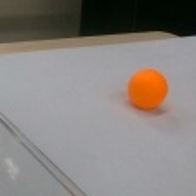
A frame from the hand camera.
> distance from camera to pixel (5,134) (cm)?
The depth of pixel (5,134) is 17.2cm.
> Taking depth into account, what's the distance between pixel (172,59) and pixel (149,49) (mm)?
Pixel (172,59) and pixel (149,49) sit about 47mm from each other.
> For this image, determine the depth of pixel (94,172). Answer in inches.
Pixel (94,172) appears at a camera distance of 11.0in.
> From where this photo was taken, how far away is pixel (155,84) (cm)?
Relative to the camera, pixel (155,84) sits at a depth of 38.2cm.
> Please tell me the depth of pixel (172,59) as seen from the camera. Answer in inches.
Seen from the camera, pixel (172,59) lies at a depth of 22.6in.
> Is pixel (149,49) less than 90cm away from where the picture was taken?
Yes
